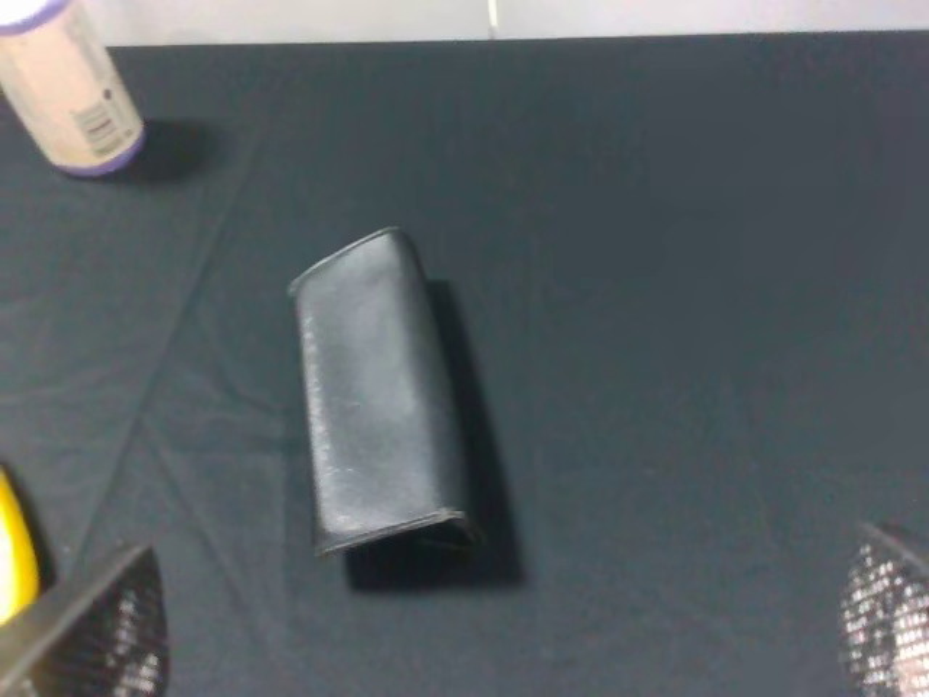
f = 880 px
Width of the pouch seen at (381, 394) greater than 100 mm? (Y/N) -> N
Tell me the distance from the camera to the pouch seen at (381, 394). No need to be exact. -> Approximately 400 mm.
